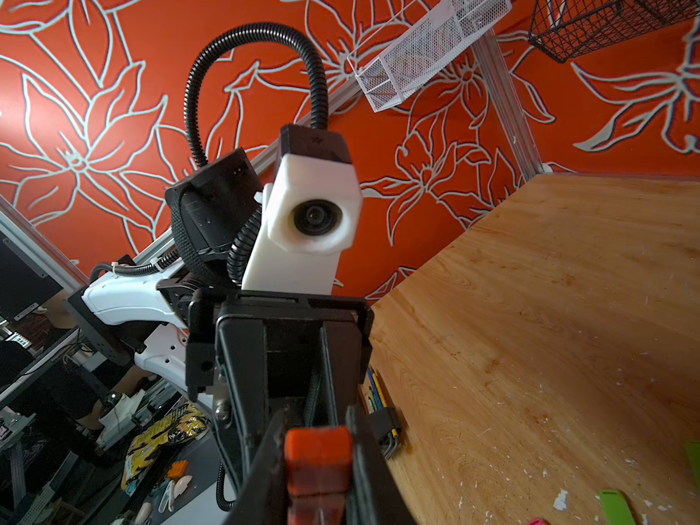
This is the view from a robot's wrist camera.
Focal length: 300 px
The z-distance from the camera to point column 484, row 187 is 821 mm.
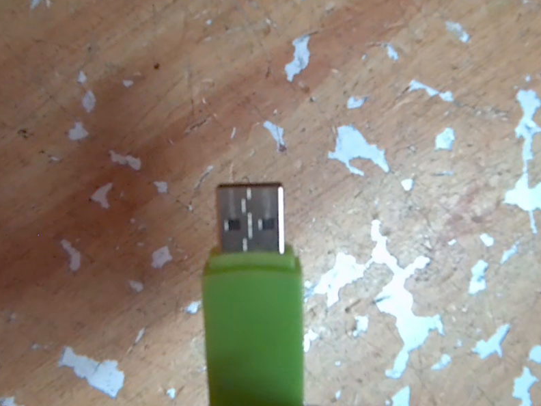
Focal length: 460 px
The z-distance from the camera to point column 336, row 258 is 137 mm.
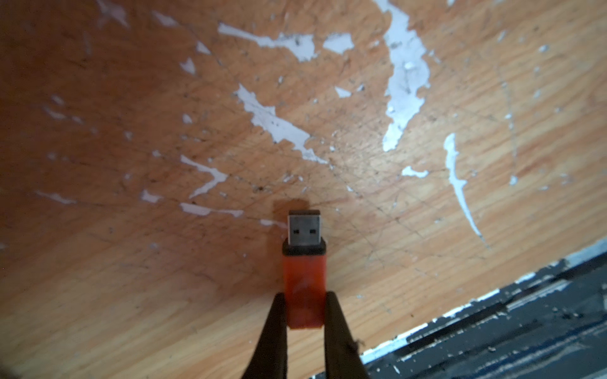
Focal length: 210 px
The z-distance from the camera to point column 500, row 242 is 100 mm.
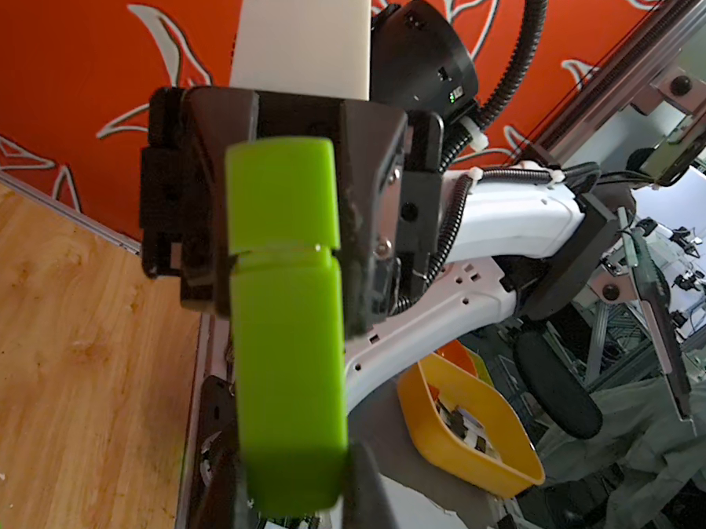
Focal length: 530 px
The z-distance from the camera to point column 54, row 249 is 560 mm.
